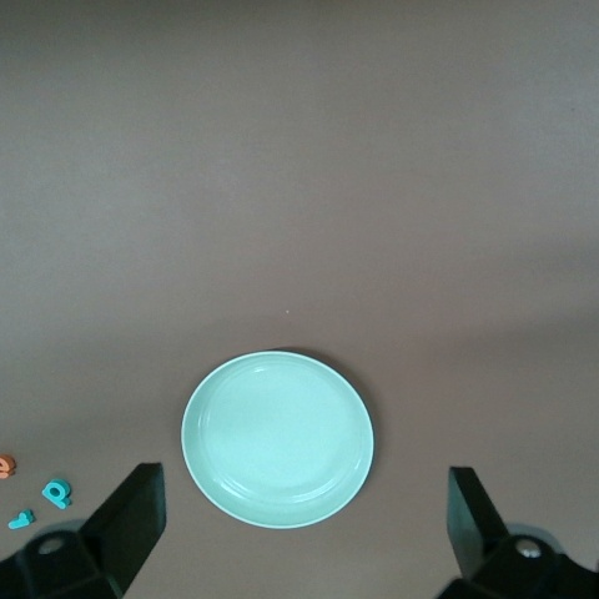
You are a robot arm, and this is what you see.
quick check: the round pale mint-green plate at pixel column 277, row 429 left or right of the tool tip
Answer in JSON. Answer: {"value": "left"}
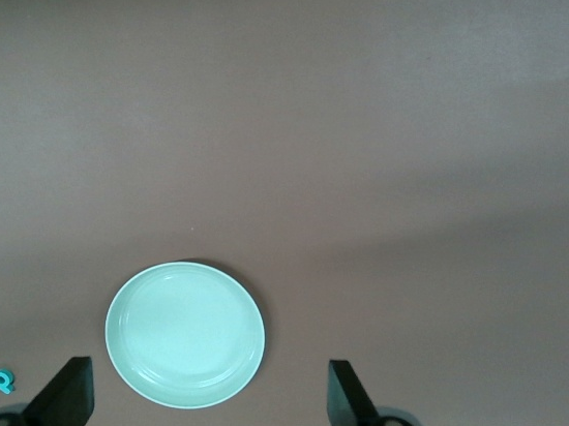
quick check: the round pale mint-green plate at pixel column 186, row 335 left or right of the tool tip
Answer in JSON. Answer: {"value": "left"}
